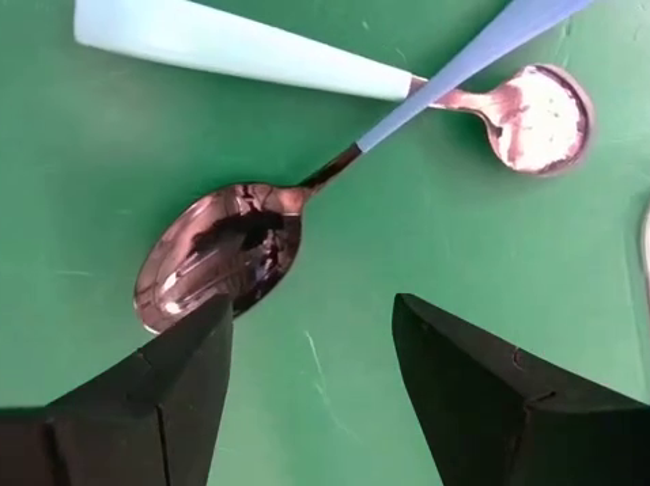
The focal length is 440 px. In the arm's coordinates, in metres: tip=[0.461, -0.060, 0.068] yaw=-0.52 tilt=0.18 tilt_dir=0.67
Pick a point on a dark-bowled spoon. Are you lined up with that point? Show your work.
Dark-bowled spoon: at (223, 265)
Where the gripper would land: (298, 257)
Gap right in the picture ≈ -0.028 m
Gap up in the picture ≈ 0.002 m
Picture right, in the arm's axes = (cos(yaw), sin(yaw)) = (cos(-0.52), sin(-0.52)) = (0.868, -0.497)
Picture up, in the arm's axes = (-sin(yaw), cos(yaw)) = (0.497, 0.868)
Move = gap right × picture right + gap up × picture up = -0.028 × (0.868, -0.497) + 0.002 × (0.497, 0.868) = (-0.023, 0.016) m
New position = tip + move = (0.461, -0.060) + (-0.023, 0.016) = (0.438, -0.044) m
Distance to move = √((-0.023)² + 0.016²) = 0.028 m
Lined up (within 0.02 m)? 0.028 ≥ 0.02, so no
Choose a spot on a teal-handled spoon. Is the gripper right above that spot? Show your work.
Teal-handled spoon: at (324, 68)
Where the gripper would land: (298, 257)
Gap right in the picture ≈ 0.006 m
Gap up in the picture ≈ 0.066 m
Picture right, in the arm's axes = (cos(yaw), sin(yaw)) = (cos(-0.52), sin(-0.52)) = (0.868, -0.497)
Picture up, in the arm's axes = (-sin(yaw), cos(yaw)) = (0.497, 0.868)
Move = gap right × picture right + gap up × picture up = 0.006 × (0.868, -0.497) + 0.066 × (0.497, 0.868) = (0.038, 0.054) m
New position = tip + move = (0.461, -0.060) + (0.038, 0.054) = (0.499, -0.006) m
Distance to move = √(0.038² + 0.054²) = 0.066 m
Lined up (within 0.02 m)? 0.066 ≥ 0.02, so no
